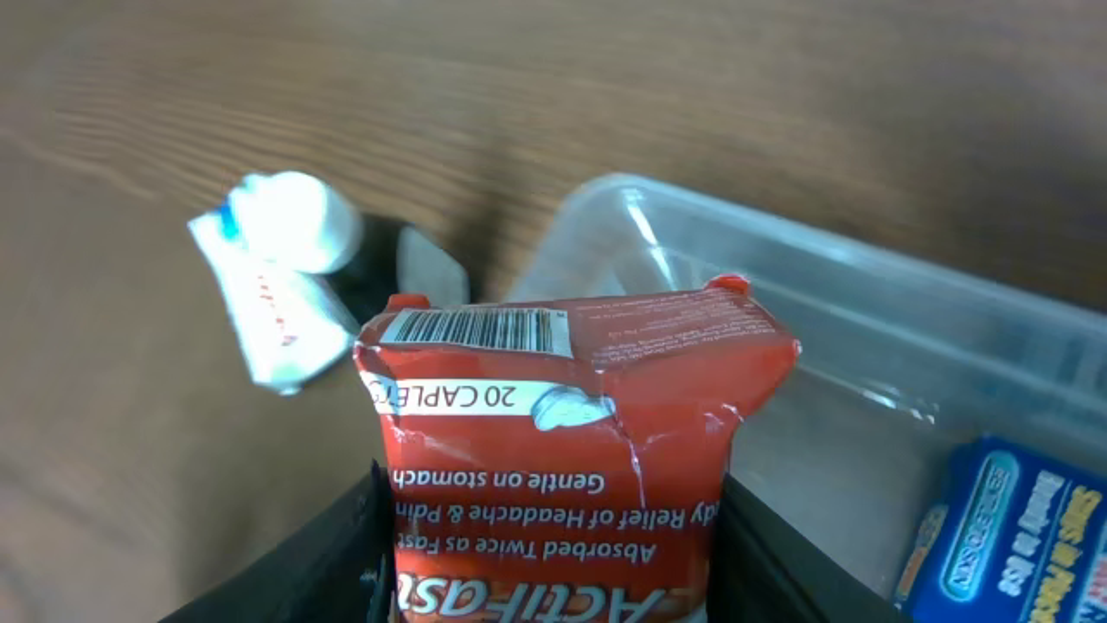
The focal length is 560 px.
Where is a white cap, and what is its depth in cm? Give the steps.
Position in the image: (301, 227)
Edge pixels: (279, 264), (309, 177)
Apparent size = √((309 − 279)² + (264 − 177)²) = 92 px
True size ≈ 3.0 cm
Distance = focal length × true size ÷ apparent size = 560 × 3.0 ÷ 92 = 18.3 cm
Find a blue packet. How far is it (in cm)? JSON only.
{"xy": [1005, 565], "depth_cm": 15.5}
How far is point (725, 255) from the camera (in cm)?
16.2
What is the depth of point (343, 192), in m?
0.331
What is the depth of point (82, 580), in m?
0.300
